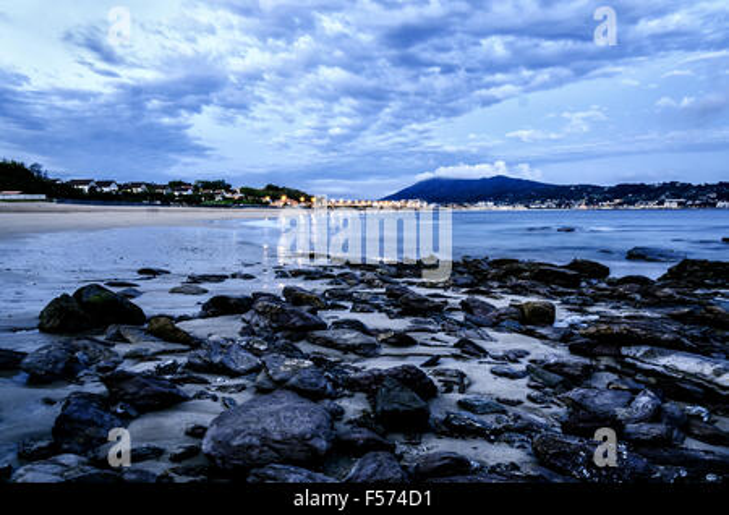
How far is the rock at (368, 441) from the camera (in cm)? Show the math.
Edge pixels: (334, 438), (395, 445)
Physical size ≈ 38.0 cm
Size in pixels = √((395 − 334)² + (445 − 438)²) = 61 px
Focal length ≈ 400 px
Distance from the camera = focal length × physical size ÷ size in pixels = 400 × 38.0 ÷ 61 = 249.2 cm
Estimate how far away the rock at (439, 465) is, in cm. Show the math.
Edge pixels: (412, 469), (473, 465)
Physical size ≈ 34.5 cm
Size in pixels = √((473 − 412)² + (469 − 465)²) = 61 px
Distance from the camera = focal length × physical size ÷ size in pixels = 400 × 34.5 ÷ 61 = 226.2 cm
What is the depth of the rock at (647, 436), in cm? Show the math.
Edge pixels: (623, 434), (677, 435)
Physical size ≈ 37.8 cm
Size in pixels = √((677 − 623)² + (435 − 434)²) = 54 px
Distance from the camera = focal length × physical size ÷ size in pixels = 400 × 37.8 ÷ 54 = 280.0 cm
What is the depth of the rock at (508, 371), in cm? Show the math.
Edge pixels: (490, 368), (527, 375)
Physical size ≈ 37.9 cm
Size in pixels = √((527 − 490)² + (375 − 368)²) = 38 px
Distance from the camera = focal length × physical size ÷ size in pixels = 400 × 37.9 ÷ 38 = 398.9 cm
